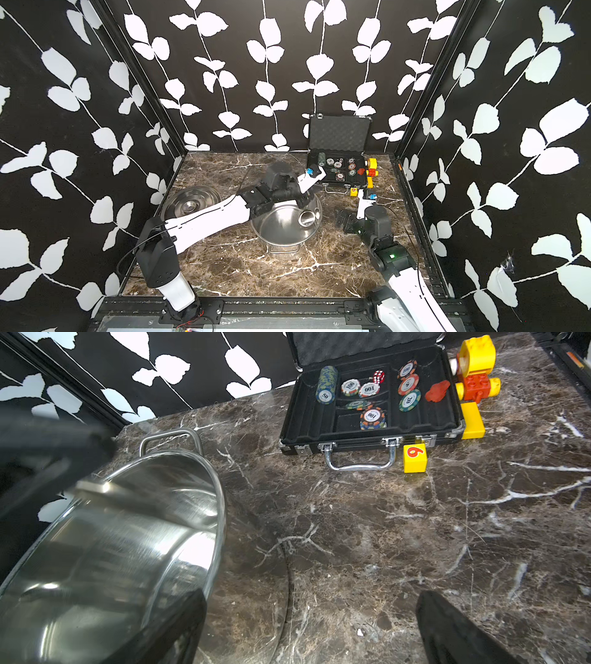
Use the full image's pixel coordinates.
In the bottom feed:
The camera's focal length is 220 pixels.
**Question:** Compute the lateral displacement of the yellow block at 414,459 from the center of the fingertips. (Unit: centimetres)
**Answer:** Right 14cm

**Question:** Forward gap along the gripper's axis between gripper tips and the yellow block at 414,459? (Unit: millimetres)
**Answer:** Around 210mm

